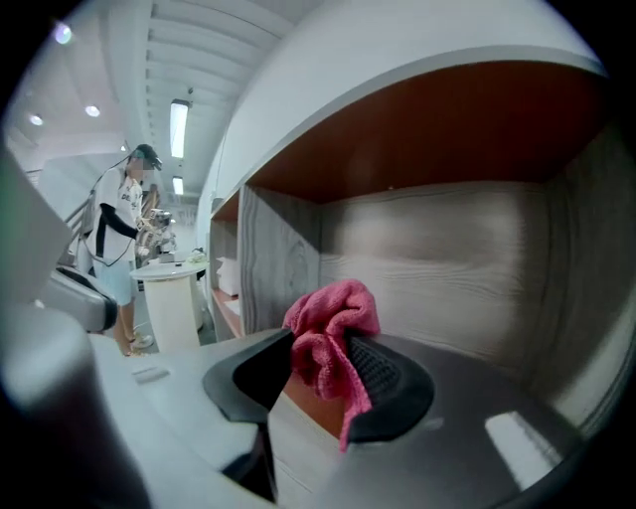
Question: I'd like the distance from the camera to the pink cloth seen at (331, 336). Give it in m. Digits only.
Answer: 0.084

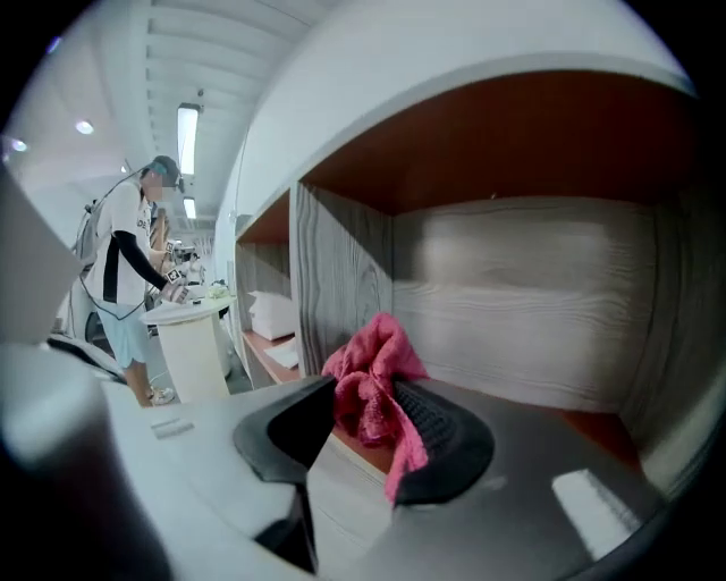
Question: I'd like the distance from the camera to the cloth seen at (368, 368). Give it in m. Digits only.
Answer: 0.097

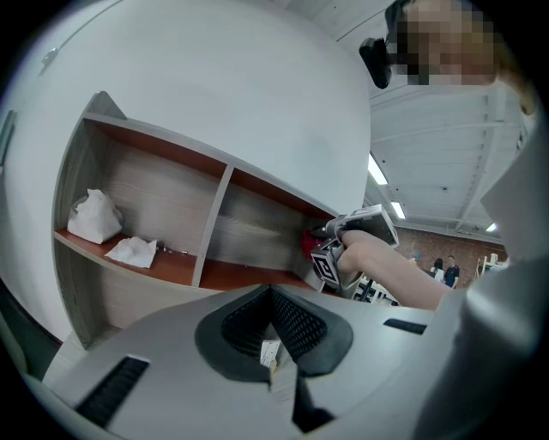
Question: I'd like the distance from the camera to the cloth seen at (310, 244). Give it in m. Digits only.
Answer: 0.339

